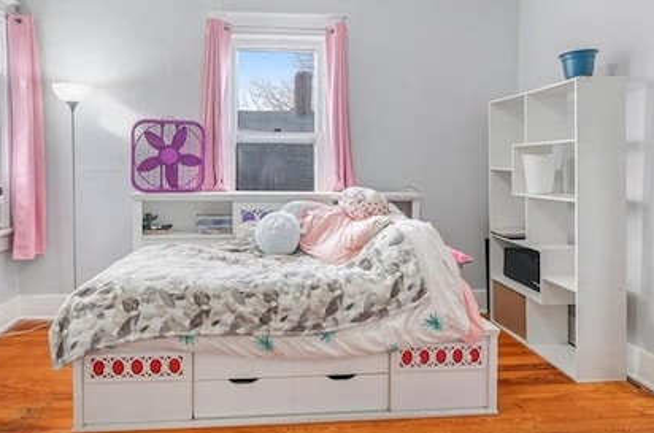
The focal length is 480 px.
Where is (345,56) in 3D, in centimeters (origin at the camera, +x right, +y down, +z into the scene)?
(13, -120, 346)

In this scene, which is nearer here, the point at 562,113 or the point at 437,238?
the point at 437,238

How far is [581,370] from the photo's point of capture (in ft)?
9.02

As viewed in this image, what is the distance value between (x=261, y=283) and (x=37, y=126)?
2193 millimetres

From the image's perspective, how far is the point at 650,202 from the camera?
268cm

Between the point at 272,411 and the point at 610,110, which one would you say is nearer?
the point at 272,411

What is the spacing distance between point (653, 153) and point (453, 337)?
4.87 ft

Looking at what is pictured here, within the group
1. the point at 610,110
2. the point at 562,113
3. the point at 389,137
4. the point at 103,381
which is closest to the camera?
the point at 103,381

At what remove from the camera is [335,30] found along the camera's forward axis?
3416 millimetres

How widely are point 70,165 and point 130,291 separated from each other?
180cm

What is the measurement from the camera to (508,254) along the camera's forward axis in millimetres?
3364

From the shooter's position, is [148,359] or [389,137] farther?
[389,137]

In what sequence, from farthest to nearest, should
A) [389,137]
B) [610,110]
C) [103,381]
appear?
[389,137], [610,110], [103,381]

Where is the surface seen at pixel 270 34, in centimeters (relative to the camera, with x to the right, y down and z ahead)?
(-43, -138, 345)

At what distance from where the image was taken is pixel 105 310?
2.00 metres

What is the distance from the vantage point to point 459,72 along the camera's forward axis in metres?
3.72

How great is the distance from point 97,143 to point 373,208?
2090mm

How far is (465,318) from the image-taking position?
2234 mm

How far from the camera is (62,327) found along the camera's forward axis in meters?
1.99

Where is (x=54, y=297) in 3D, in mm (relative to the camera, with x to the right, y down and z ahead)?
(-2014, 591, 3419)

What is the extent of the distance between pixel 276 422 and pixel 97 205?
7.06ft

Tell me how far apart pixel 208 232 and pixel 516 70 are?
2.68m

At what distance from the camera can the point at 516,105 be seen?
347cm
